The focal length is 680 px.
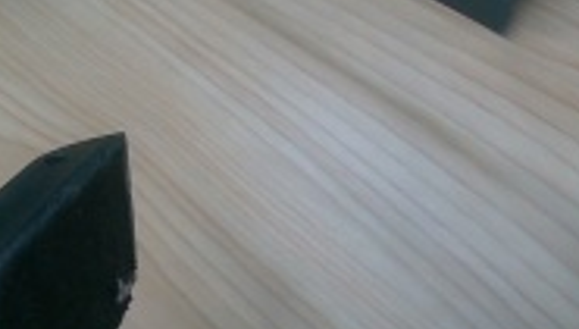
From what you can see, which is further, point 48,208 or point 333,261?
point 333,261

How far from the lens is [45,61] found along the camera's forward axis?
208 mm

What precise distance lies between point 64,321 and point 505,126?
0.418 feet

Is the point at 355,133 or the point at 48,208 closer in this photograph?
the point at 48,208

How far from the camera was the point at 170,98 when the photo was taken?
0.192 m

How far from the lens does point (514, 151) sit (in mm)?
167

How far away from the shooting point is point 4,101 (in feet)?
0.656

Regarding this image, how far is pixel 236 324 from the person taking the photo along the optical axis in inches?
5.90

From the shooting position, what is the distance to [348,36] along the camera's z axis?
0.199 meters

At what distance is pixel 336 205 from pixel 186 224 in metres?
0.037

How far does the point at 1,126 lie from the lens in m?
0.194

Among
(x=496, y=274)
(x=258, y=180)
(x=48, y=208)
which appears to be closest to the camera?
(x=48, y=208)

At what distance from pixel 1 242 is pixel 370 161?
11.4 cm

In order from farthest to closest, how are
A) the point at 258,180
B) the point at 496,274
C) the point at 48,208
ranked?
the point at 258,180, the point at 496,274, the point at 48,208

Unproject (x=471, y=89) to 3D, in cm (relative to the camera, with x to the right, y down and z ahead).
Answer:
(4.9, -2.0, 18.1)

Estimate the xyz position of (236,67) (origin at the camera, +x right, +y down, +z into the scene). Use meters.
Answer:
(-0.015, -0.028, 0.197)

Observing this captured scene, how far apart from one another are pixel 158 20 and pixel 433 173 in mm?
101

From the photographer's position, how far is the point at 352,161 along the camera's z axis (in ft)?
0.563

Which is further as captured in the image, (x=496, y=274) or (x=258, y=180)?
(x=258, y=180)

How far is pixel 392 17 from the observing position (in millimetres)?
202

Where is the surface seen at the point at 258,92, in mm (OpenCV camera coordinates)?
(-8, -20, 190)

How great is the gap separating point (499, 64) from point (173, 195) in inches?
3.74
